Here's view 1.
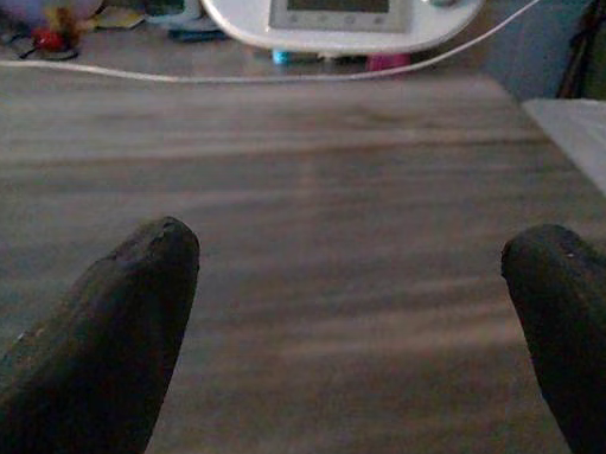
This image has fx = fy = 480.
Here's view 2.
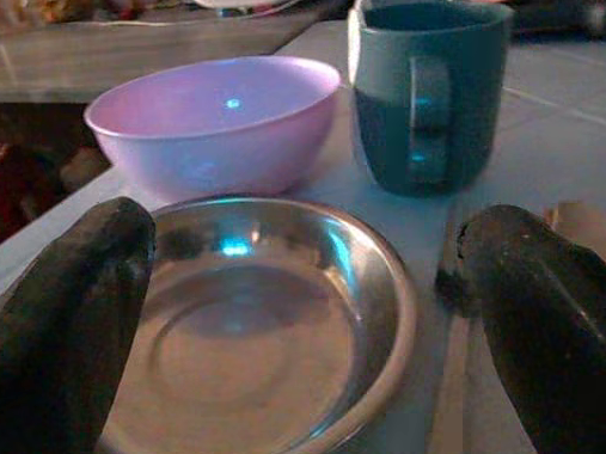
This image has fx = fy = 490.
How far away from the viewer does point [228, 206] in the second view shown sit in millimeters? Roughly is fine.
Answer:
That's 231 mm.
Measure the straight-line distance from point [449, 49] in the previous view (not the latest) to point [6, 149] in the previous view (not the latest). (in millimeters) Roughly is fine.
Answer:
I get 347 mm.
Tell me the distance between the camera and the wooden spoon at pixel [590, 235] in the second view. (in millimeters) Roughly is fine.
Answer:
It's 209 mm away.
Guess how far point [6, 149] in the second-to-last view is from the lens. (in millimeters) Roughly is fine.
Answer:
I'd say 286 mm.
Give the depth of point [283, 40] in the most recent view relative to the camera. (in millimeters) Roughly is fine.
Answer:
That's 669 mm.
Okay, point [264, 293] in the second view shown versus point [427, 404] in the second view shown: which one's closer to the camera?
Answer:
The nearer one is point [427, 404] in the second view shown.
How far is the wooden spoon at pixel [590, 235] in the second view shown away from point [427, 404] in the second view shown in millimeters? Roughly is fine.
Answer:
Looks like 103 mm.
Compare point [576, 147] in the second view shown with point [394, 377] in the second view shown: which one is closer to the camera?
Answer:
Point [394, 377] in the second view shown is closest.
